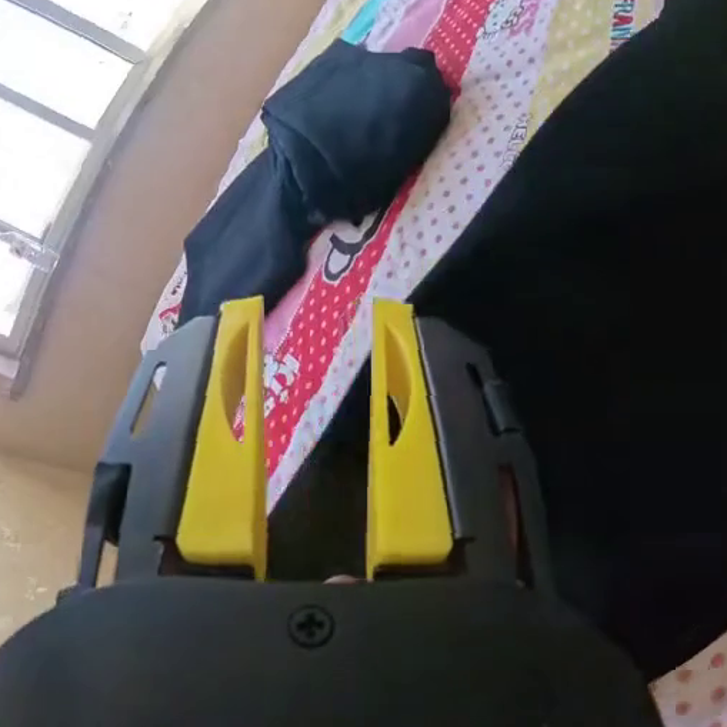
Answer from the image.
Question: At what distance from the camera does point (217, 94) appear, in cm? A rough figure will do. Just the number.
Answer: 120

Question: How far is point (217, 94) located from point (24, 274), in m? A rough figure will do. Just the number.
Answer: 1.04

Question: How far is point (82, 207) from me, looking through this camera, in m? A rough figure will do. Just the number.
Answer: 1.10

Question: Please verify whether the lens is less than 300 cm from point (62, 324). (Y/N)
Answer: Y

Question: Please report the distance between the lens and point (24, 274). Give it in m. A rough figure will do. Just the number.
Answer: 1.18

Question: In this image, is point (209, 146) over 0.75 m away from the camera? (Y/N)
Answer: Y

